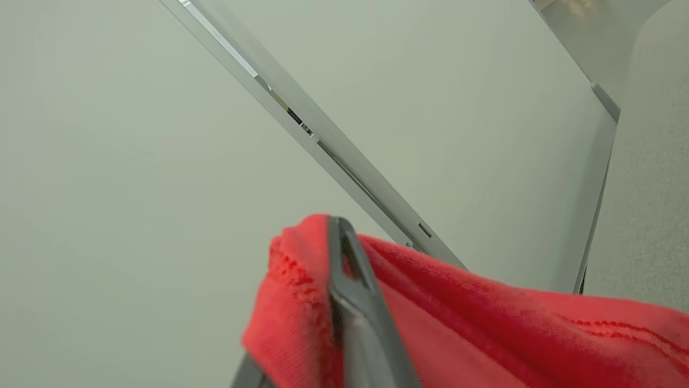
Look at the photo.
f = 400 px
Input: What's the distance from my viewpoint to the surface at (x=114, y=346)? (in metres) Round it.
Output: 0.42 m.
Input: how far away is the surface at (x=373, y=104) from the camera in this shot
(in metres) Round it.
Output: 0.77 m.
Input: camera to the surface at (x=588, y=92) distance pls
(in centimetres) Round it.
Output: 128 cm.
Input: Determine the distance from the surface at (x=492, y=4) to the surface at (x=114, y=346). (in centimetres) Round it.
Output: 117 cm.
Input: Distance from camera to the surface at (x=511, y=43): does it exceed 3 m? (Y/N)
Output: N.
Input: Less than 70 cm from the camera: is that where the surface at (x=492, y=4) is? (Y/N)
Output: N.
